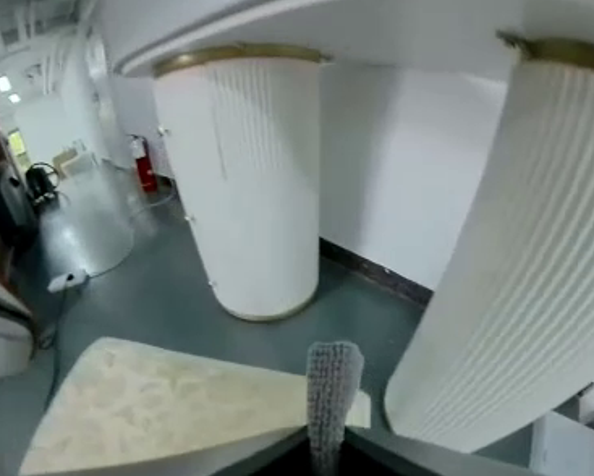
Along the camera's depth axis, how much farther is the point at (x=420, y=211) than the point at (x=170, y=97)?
0.257 m.
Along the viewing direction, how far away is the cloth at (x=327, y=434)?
0.068 m.
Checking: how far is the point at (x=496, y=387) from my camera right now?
0.220 m.
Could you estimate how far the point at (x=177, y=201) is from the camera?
1.762 m.
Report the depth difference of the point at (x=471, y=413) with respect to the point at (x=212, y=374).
0.054 m.
